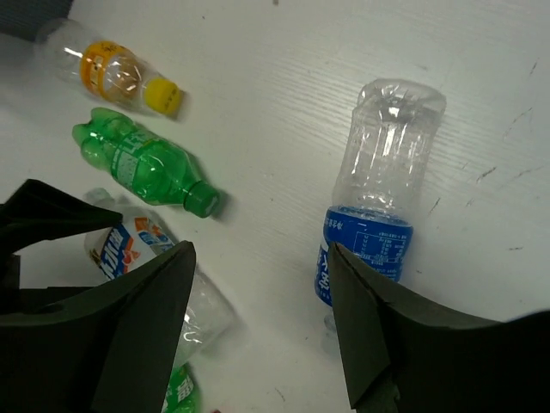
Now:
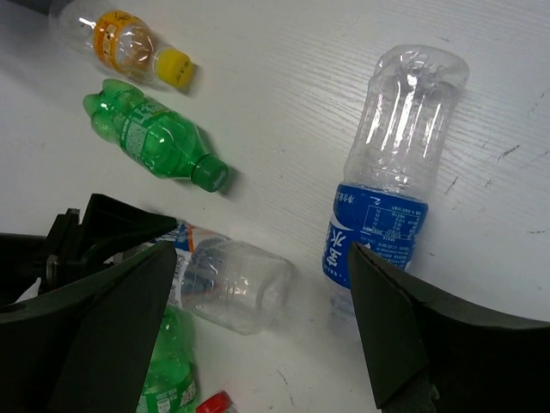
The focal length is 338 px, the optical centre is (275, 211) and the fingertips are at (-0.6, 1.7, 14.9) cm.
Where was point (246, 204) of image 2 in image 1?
[238, 227]
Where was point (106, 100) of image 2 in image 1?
[95, 128]
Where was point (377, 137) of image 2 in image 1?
[364, 160]
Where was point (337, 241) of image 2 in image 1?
[328, 266]
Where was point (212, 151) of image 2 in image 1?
[203, 177]
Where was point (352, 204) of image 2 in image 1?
[341, 230]
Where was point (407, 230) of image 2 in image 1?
[394, 253]
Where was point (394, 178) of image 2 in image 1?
[381, 200]
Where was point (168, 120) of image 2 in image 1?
[158, 149]
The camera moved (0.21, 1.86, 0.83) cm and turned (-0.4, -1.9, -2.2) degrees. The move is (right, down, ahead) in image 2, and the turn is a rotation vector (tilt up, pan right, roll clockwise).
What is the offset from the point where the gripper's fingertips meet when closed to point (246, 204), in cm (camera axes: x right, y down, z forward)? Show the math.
Match in image 1: (238, 227)
Lens distortion: small
With the camera's turn undone = (238, 227) rotated by (0.4, 1.9, 2.2) degrees = (249, 223)
Shift in y = 223 - 204 = 19 px
Pixels from centre = 223 - 211 = 12 px
Depth = (focal length × move down - pixels from centre × move ahead) / shift = (338 × 1.86 - 12 × 0.83) / 19 = (628.68 - 9.96) / 19 = 618.72 / 19 = 32.6 cm
Right of the camera = (x - centre x) × depth / focal length = (246 - 275) × 32.6 / 338 = -2.8 cm
Down from the camera = (y - centre y) × depth / focal length = (204 - 211) × 32.6 / 338 = -0.7 cm
From the fingertips = (right, down, depth) - fingertips = (-2.8, -0.7, 32.6) - (-0.6, 1.7, 14.9) = (-2.2, -2.4, 17.7) cm
Between the fingers? no
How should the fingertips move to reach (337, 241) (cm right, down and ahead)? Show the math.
Match in image 1: (328, 266)
Lens distortion: small
With the camera's turn undone = (328, 266) rotated by (0.4, 1.9, 2.2) degrees = (337, 266)
Shift in y = 266 - 241 = 25 px
Pixels from centre = 266 - 211 = 55 px
Depth = (focal length × move down - pixels from centre × move ahead) / shift = (338 × 1.86 - 55 × 0.83) / 25 = (628.68 - 45.65) / 25 = 583.03 / 25 = 23.3 cm
Right of the camera = (x - centre x) × depth / focal length = (337 - 275) × 23.3 / 338 = 4.3 cm
Down from the camera = (y - centre y) × depth / focal length = (241 - 211) × 23.3 / 338 = 2.1 cm
From the fingertips = (right, down, depth) - fingertips = (4.3, 2.1, 23.3) - (-0.6, 1.7, 14.9) = (4.9, 0.4, 8.4) cm
Between the fingers? no
